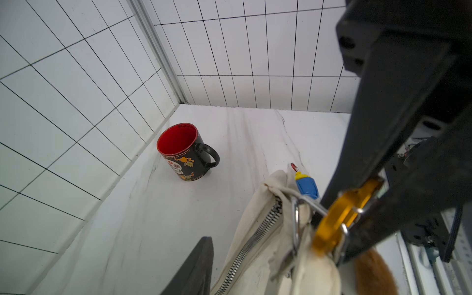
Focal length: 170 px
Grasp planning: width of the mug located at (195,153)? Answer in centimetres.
~9.6 centimeters
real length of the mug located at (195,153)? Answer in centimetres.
~14.3 centimeters
